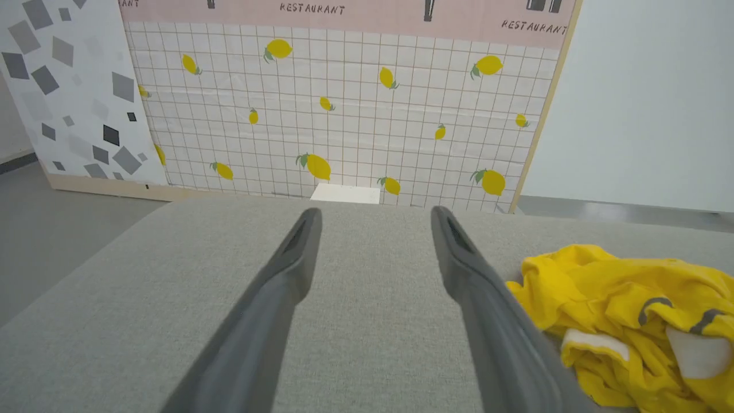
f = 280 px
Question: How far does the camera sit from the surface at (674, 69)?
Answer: About 87.3cm.

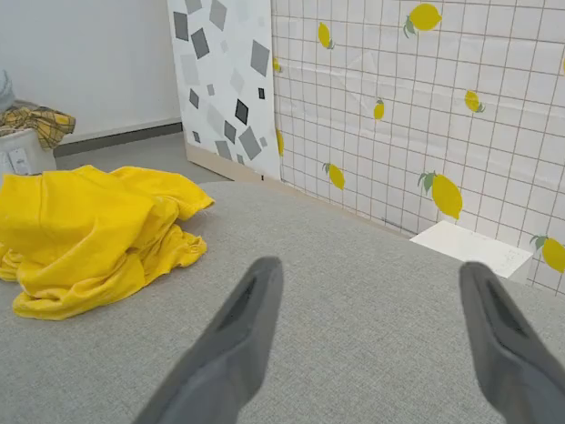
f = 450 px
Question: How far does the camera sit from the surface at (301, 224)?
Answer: About 50.1cm.

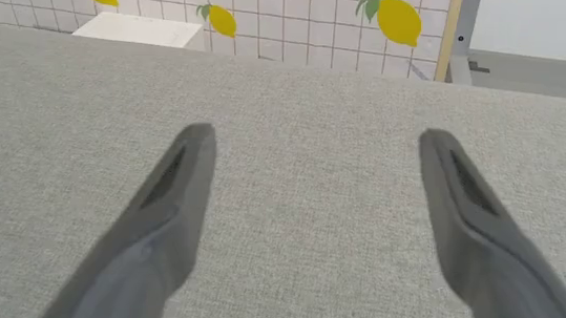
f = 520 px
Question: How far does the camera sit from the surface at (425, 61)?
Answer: About 90.8cm.

